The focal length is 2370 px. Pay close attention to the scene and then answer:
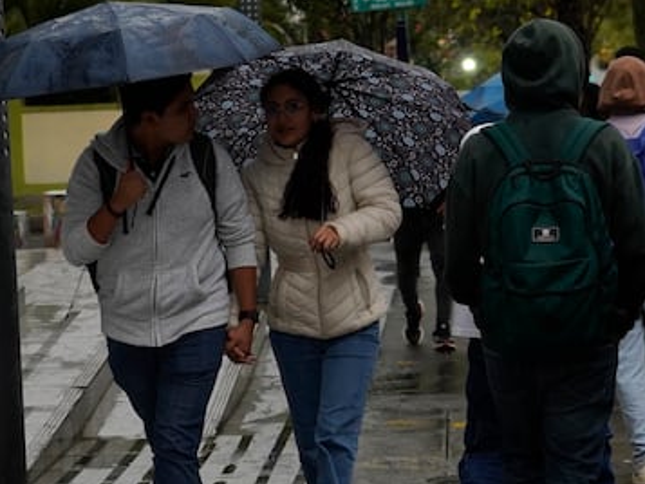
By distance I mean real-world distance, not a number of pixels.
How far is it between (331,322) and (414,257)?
729 centimetres

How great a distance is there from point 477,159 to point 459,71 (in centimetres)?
4731

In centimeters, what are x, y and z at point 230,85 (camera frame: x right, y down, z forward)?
(-32, -54, 814)

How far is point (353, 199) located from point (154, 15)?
96 centimetres

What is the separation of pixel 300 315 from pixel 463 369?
21.1ft

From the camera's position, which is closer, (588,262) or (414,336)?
(588,262)

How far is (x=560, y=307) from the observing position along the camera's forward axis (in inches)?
266

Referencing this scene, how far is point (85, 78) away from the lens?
7.12 meters

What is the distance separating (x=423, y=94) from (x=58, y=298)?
863cm

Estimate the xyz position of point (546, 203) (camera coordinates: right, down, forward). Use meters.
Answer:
(0.64, -0.11, 6.80)

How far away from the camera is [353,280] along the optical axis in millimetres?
7864

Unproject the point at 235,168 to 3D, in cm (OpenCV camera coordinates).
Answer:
(-28, -24, 777)

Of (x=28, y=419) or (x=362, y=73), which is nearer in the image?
(x=362, y=73)

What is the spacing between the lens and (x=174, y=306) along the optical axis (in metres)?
7.53

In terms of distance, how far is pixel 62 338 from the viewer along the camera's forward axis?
14.3 meters

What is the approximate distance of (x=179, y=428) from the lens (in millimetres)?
7622

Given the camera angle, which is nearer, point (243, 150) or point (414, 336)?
point (243, 150)

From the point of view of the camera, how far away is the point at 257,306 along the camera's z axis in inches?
307

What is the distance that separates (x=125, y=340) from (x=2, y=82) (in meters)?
0.93

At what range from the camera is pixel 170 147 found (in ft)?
24.9

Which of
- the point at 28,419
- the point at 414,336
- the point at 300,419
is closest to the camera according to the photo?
the point at 300,419

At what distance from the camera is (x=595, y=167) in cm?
687

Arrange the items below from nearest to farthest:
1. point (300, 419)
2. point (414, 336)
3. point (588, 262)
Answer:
point (588, 262)
point (300, 419)
point (414, 336)
